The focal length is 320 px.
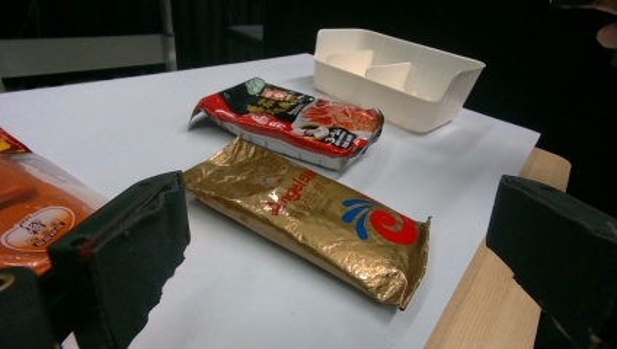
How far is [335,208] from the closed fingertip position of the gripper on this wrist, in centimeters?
11.8

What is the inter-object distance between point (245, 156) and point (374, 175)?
5.39 inches

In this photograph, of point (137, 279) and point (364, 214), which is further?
point (364, 214)

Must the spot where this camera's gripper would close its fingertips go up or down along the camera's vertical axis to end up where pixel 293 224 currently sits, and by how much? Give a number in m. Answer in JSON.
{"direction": "down", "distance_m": 0.027}

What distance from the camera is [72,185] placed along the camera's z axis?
0.245 metres

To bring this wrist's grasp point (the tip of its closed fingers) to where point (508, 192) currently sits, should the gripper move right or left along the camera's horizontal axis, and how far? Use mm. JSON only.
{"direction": "right", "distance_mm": 41}

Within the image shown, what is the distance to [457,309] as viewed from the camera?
0.746 ft

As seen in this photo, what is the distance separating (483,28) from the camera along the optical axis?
0.605 m

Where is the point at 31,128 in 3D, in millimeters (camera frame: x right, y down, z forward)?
(-273, -45, 309)

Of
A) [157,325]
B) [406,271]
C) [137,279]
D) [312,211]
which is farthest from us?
[312,211]

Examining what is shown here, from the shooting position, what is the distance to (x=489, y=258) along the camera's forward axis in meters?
0.278

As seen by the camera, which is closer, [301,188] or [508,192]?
[508,192]

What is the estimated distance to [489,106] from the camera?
0.600 m

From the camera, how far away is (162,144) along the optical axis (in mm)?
319

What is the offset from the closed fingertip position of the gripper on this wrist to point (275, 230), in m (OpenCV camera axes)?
(-0.032, 0.031, 0.100)

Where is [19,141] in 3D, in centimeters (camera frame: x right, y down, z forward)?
(-25.1, -2.8, 27.3)

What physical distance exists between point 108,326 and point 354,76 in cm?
44.8

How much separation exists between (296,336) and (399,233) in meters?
0.098

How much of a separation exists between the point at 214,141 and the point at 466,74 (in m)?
0.331

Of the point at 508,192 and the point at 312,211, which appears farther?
the point at 312,211

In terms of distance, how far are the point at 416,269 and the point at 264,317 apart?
0.329 ft

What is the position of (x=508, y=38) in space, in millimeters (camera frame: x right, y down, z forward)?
(360, -243, 559)

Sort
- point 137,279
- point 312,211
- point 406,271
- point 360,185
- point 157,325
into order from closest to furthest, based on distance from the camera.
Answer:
point 137,279, point 157,325, point 406,271, point 312,211, point 360,185

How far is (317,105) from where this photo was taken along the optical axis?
1.286 feet

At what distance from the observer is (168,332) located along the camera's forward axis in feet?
0.538

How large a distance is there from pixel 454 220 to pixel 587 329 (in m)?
0.238

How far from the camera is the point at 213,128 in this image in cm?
36.4
